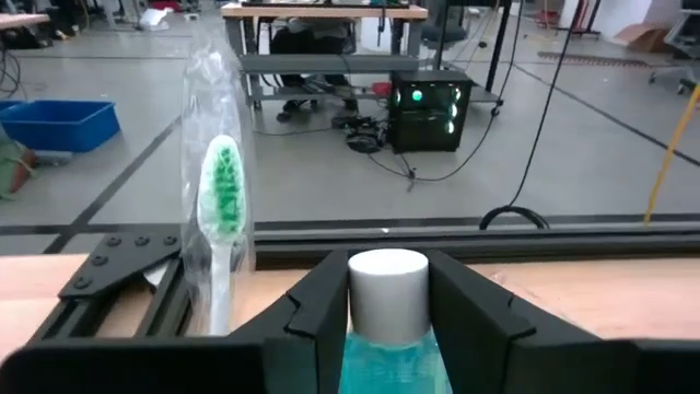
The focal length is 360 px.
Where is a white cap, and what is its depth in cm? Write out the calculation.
Pixel: (389, 313)
Endpoints: (388, 248), (391, 344)
Apparent size = sqrt((391 - 388)**2 + (344 - 248)**2) = 96 px
True size ~ 2.7 cm
Distance = focal length * true size / apparent size = 360 * 2.7 / 96 = 10.1 cm
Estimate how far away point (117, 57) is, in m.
4.119
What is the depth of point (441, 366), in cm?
9.8
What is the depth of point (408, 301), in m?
0.092
